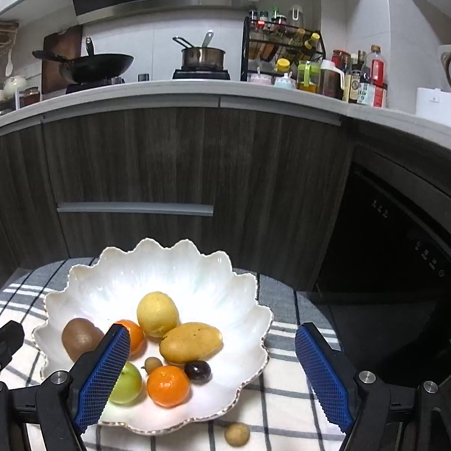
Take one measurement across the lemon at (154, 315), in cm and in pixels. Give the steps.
Actual size ≈ 5.1 cm
Opposite edges: (140, 327), (173, 301)
Size in the image = sqrt((173 - 140)^2 + (327 - 301)^2) = 42 px
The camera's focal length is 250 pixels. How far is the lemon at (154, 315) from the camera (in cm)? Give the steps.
Depth = focal length * actual size / size in the image = 250 * 5.1 / 42 = 30.4 cm
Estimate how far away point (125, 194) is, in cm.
76.5
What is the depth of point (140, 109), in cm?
59.9
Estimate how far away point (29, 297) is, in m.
0.353
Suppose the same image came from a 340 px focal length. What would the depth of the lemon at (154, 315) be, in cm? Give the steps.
Depth = focal length * actual size / size in the image = 340 * 5.1 / 42 = 41.3 cm
